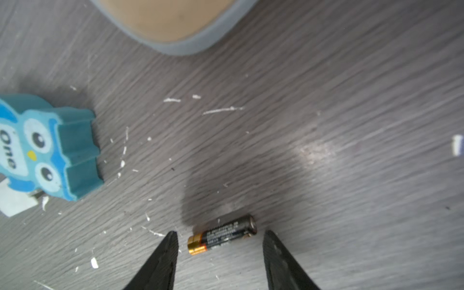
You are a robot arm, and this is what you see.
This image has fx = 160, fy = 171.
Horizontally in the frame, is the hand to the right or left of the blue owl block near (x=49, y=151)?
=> Right.
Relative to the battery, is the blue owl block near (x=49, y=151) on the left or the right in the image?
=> Left.
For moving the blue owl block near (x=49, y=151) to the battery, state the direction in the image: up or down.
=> Down.
